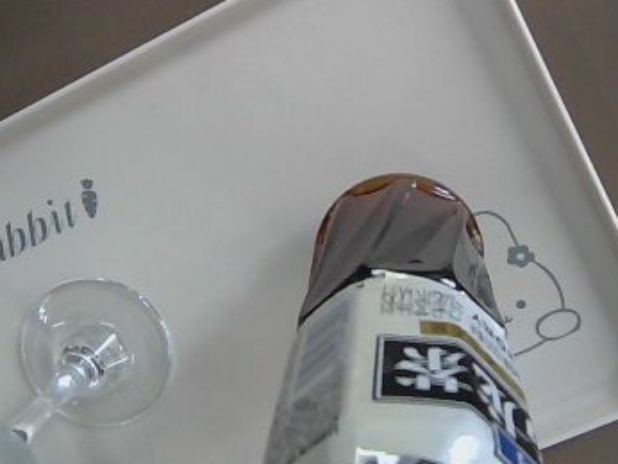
Operator: How far does the camera sit from the spot at x=91, y=56 (inches)? Reply in plain English.
Robot: The spot at x=91, y=56 sits 13.6 inches from the camera.
Operator: Compute the depth of the spot at x=215, y=266 in camera coordinates. (Unit: inches) Reply in plain English.
Robot: In this image, the depth of the spot at x=215, y=266 is roughly 14.2 inches.
Operator: Kindly provide the distance between the spot at x=91, y=56 and the spot at x=215, y=266. (Unit: inches) Reply in plain English.
Robot: The straight-line distance between the spot at x=91, y=56 and the spot at x=215, y=266 is 4.1 inches.
Operator: At what distance from the camera does the spot at x=404, y=111 appear (inches)? Reply in plain English.
Robot: From the look of it, the spot at x=404, y=111 is 13.0 inches from the camera.
Operator: What is the depth value of the spot at x=440, y=416 (inches)? Reply in plain English.
Robot: From the lens, the spot at x=440, y=416 is about 6.8 inches away.
Operator: How far is the spot at x=556, y=311 from where the picture was taken (inches)? Reply in plain English.
Robot: The camera is separated from the spot at x=556, y=311 by 13.5 inches.
Operator: Estimate the camera's range to the spot at x=602, y=18. (Unit: inches) Reply in plain English.
Robot: The spot at x=602, y=18 is at a depth of 12.3 inches.
Operator: Estimate the distance from the camera to the spot at x=188, y=247. (Unit: inches) Reply in plain English.
Robot: The spot at x=188, y=247 lies at roughly 14.1 inches from the camera.
